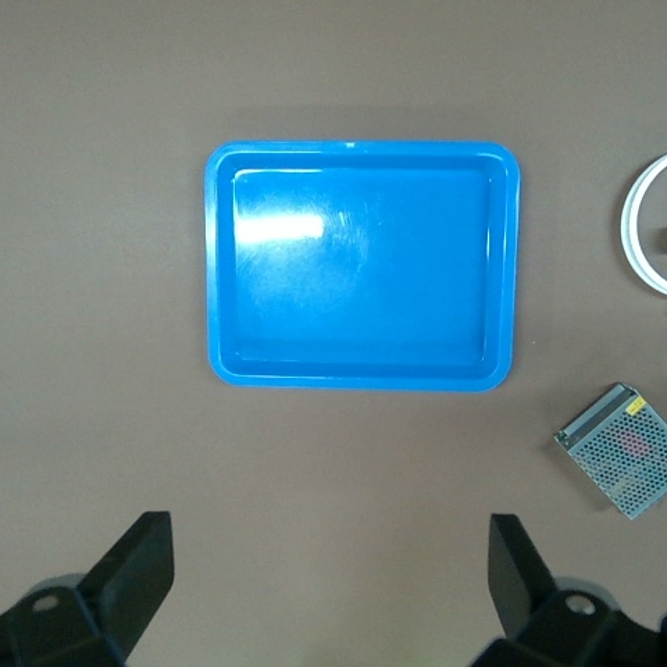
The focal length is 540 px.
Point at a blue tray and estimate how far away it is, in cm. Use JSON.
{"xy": [361, 257], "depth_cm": 60.5}
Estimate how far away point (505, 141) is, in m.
0.582
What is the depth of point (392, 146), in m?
0.562
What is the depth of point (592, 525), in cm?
63.6
